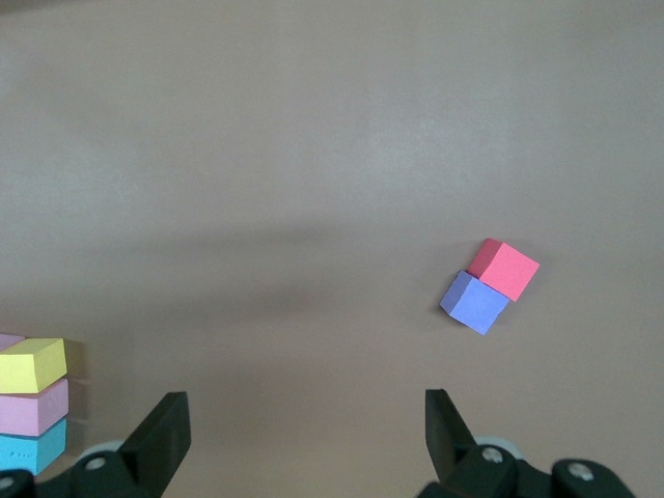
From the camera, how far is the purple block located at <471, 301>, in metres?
0.539m
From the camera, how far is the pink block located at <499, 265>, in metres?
0.534m
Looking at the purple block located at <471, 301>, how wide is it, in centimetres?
7.3cm
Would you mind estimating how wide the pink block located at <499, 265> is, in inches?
3.0in
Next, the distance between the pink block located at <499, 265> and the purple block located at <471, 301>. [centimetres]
6.1cm
